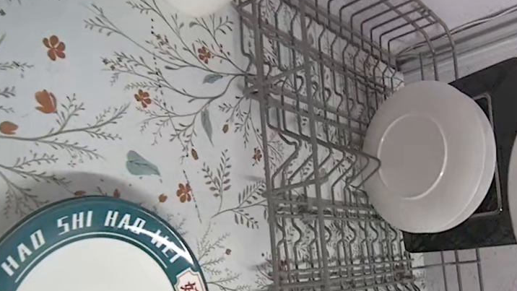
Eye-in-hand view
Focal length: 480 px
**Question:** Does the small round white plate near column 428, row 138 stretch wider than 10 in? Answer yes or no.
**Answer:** no

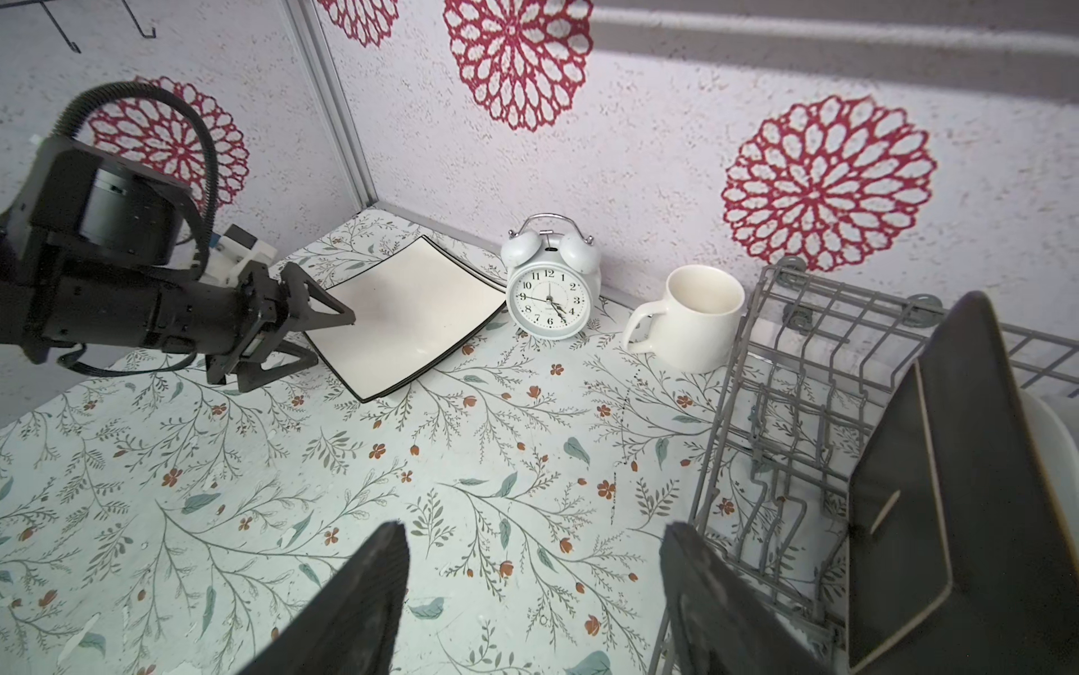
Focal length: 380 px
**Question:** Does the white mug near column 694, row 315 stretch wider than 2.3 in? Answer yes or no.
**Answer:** yes

